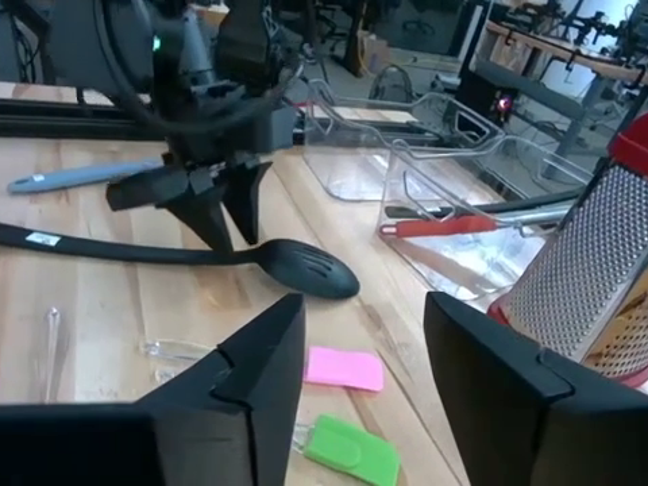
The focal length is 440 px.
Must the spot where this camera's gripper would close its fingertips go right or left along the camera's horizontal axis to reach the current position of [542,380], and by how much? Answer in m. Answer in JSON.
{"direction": "right", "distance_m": 0.019}

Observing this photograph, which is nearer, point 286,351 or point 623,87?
point 286,351

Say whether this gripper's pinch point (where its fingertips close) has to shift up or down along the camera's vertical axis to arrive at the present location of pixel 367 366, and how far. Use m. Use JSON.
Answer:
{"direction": "down", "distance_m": 0.080}

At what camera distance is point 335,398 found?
0.32 m

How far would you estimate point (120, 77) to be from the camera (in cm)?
26.5

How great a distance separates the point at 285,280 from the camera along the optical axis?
393 millimetres

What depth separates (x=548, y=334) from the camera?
360 millimetres

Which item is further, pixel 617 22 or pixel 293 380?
pixel 617 22

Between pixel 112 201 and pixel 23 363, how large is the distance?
122 millimetres

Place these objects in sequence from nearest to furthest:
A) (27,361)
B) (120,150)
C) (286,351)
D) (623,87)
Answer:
1. (286,351)
2. (27,361)
3. (120,150)
4. (623,87)

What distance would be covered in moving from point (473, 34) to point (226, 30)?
3.93 m

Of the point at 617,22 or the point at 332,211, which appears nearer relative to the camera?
the point at 332,211

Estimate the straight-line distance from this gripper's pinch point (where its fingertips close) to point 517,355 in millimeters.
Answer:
42

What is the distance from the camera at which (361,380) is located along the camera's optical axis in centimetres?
33.6

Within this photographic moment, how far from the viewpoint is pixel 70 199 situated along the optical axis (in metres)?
0.45

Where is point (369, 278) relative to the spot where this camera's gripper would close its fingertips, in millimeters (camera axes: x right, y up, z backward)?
(33, -18, -339)

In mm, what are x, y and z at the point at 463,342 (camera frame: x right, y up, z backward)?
(26, -19, -83)

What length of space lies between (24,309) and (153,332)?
3.72 inches

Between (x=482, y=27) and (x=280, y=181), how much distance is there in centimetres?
367.8

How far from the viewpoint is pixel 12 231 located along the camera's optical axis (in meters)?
0.38

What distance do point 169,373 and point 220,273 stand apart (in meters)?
0.12

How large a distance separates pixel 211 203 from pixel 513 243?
0.40m

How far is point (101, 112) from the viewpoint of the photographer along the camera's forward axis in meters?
0.59

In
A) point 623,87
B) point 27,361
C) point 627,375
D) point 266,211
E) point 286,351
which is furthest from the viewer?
point 623,87

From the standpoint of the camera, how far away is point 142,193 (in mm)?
300

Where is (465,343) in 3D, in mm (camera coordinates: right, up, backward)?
(27, -19, -82)

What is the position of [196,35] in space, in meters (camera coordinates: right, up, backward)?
(-0.091, 0.148, -0.314)
